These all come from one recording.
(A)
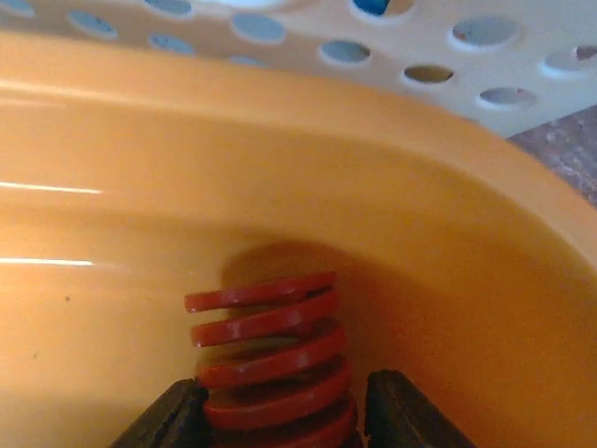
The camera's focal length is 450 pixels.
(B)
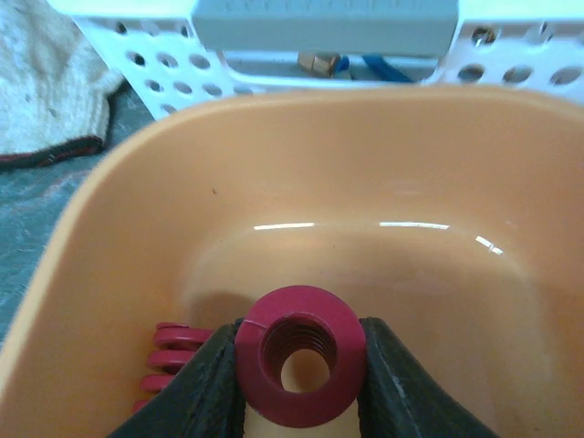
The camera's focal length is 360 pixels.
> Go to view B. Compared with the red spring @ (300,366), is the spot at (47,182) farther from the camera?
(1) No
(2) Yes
(2)
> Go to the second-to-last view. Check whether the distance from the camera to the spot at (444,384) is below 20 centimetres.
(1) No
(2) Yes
(2)
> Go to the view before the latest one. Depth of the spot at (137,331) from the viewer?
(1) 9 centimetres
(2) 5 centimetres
(1)
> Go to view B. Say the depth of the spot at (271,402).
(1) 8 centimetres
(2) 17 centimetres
(1)
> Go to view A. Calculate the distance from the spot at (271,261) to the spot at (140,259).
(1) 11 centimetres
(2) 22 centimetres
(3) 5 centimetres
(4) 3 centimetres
(4)
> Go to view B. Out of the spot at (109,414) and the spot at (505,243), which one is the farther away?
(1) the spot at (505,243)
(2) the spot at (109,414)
(1)
